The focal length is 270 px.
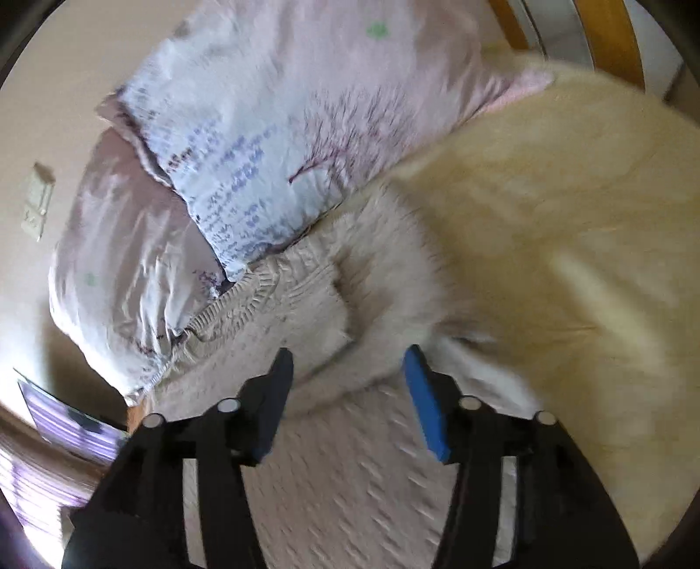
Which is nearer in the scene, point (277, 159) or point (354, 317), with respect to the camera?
point (354, 317)

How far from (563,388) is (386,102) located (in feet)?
0.850

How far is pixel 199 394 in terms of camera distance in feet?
0.917

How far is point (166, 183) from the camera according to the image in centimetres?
28.8

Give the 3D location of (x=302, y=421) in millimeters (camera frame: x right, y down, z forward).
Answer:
(-35, 102, 180)

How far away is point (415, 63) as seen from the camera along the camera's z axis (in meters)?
0.185

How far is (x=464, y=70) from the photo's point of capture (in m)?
0.200

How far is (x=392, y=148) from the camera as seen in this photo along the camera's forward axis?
0.240 m

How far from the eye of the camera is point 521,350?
0.122 meters

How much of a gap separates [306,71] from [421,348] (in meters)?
0.255

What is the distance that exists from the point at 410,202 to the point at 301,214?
0.400ft

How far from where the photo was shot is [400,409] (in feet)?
0.468

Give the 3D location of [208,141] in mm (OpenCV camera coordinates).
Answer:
(-155, -157, 235)

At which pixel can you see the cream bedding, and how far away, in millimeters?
(568,210), 134 millimeters

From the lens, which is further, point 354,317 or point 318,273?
point 318,273

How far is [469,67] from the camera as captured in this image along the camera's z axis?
20.2 cm

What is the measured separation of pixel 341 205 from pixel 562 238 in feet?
0.706

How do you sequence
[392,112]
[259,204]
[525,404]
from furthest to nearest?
[259,204], [392,112], [525,404]
